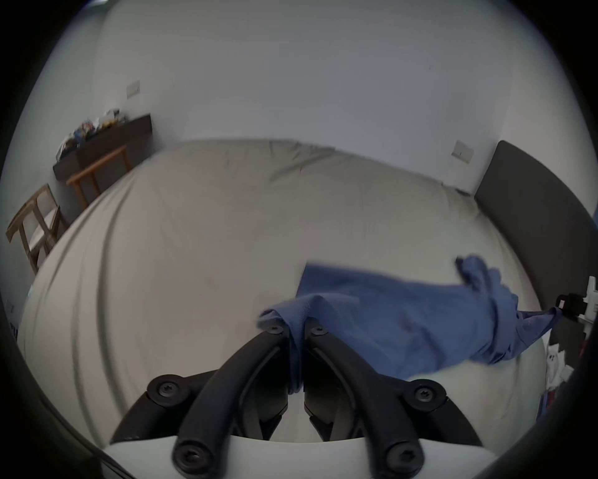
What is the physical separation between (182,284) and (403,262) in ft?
1.367

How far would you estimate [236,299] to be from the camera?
241 mm

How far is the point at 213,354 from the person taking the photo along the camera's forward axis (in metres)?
0.179

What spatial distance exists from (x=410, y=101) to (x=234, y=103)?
0.913 metres

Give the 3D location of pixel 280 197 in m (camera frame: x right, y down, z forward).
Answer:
(-0.049, -0.111, 0.445)

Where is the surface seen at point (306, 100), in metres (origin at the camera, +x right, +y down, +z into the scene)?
(0.033, -0.685, 0.694)

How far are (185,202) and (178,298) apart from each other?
0.278 m

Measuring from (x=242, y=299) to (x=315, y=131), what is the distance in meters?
0.873

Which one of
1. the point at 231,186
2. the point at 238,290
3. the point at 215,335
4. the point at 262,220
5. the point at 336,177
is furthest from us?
the point at 336,177

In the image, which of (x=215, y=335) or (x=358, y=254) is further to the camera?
(x=358, y=254)

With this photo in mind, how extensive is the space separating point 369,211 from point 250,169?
39.7 cm

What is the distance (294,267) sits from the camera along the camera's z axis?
11.67 inches

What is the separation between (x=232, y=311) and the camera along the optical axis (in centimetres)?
22.7

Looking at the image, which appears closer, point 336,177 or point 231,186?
point 231,186

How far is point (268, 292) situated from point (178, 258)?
181mm

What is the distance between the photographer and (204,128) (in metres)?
0.814

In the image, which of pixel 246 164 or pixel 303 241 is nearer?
pixel 303 241

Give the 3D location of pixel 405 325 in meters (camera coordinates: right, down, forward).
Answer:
(0.166, 0.132, 0.225)

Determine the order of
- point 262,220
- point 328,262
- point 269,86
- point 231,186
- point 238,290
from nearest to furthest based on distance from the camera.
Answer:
point 238,290 → point 328,262 → point 262,220 → point 231,186 → point 269,86

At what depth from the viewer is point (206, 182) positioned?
47.2 cm

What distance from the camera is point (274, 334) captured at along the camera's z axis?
3.29 inches

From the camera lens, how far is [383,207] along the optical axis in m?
0.477

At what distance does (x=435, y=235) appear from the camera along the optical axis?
0.418 meters
